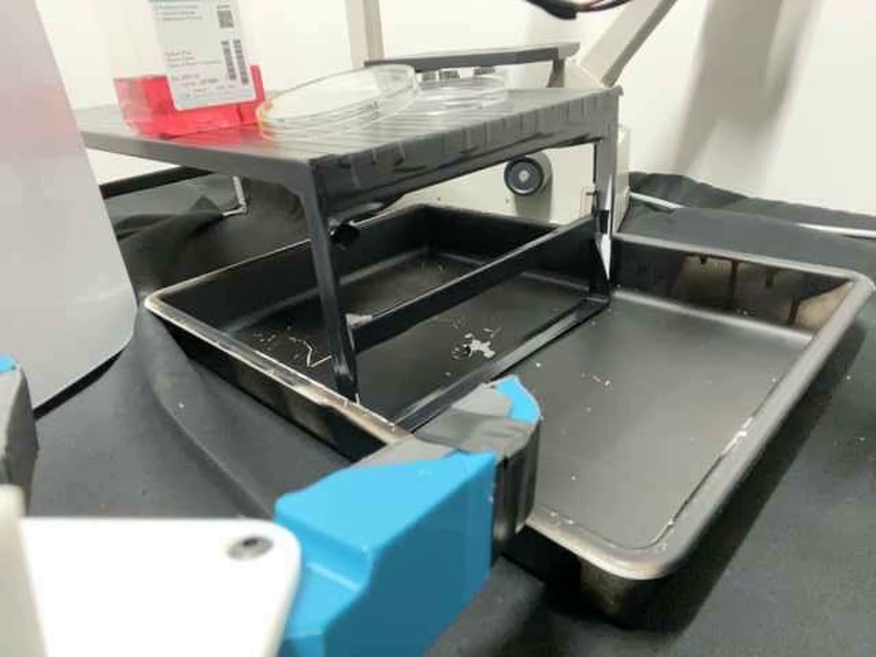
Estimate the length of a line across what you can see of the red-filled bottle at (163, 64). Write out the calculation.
Physical size: about 8.5 cm
Edges: (116, 72), (251, 50)
Apparent size = sqrt((251 - 116)^2 + (72 - 50)^2) = 137 px
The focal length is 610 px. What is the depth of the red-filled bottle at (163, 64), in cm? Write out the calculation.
Depth = focal length * physical size / apparent size = 610 * 8.5 / 137 = 37.8 cm
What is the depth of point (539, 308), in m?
0.474
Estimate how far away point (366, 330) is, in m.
0.300
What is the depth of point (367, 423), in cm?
28.6
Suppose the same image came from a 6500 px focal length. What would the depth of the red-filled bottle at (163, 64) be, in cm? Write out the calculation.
Depth = focal length * physical size / apparent size = 6500 * 8.5 / 137 = 403.3 cm
